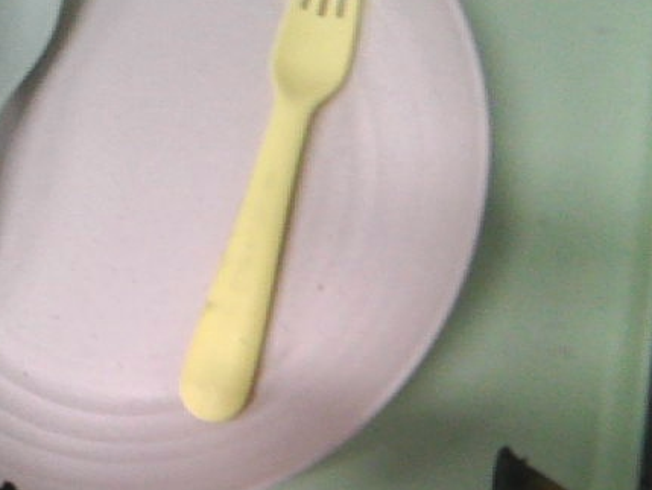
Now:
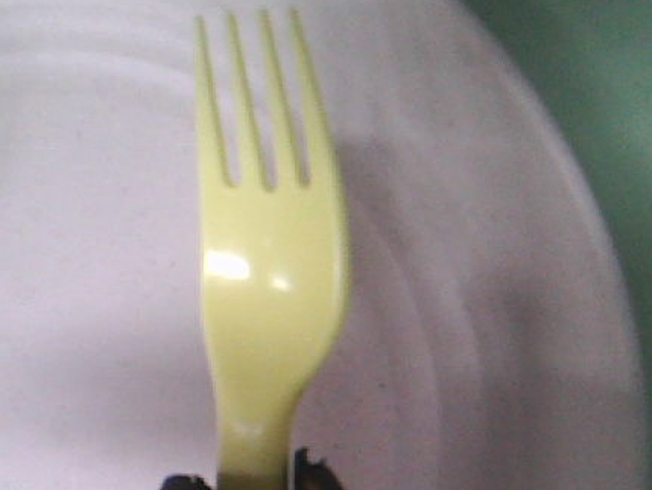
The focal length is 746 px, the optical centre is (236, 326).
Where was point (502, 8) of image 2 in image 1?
out of view
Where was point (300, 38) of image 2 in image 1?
out of view
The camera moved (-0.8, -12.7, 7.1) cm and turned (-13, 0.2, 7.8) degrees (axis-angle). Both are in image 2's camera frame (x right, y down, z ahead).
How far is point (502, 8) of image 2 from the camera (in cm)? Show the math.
Match in image 1: out of view, so can't triangulate
Estimated depth: about 14.4 cm
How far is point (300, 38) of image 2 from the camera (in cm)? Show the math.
Match in image 1: out of view, so can't triangulate
Estimated depth: about 12.7 cm
